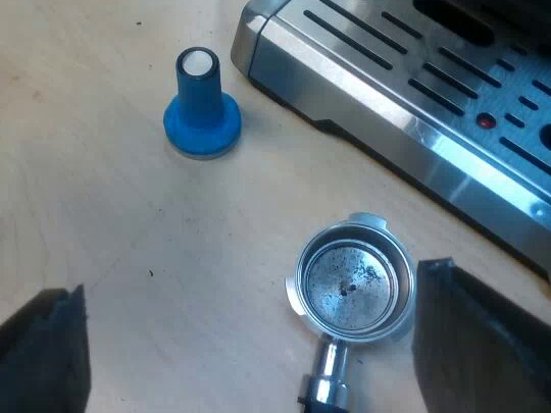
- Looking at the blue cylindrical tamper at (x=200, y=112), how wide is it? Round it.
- Around 4 centimetres.
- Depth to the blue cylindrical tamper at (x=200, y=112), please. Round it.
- Around 38 centimetres.
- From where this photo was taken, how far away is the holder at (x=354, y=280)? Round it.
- Around 32 centimetres.
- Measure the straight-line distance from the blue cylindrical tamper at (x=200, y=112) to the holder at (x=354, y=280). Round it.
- Around 14 centimetres.
